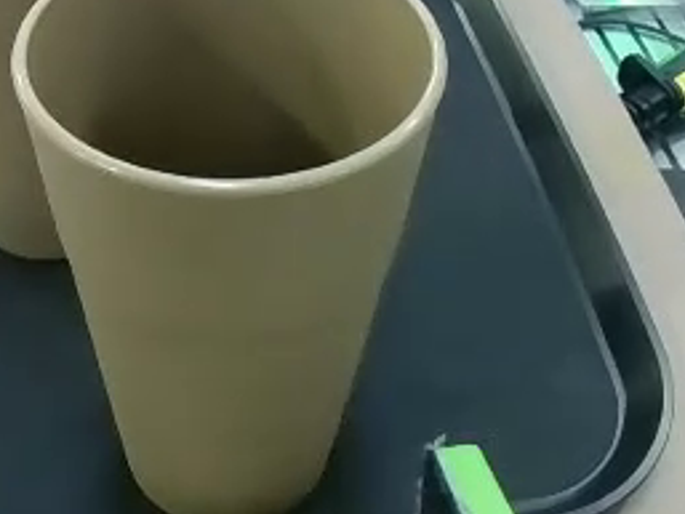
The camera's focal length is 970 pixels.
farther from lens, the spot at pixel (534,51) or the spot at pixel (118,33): The spot at pixel (534,51)
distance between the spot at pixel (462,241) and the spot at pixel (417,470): 10.2 cm
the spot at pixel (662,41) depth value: 72.4 cm
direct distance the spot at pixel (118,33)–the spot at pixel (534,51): 28.4 cm
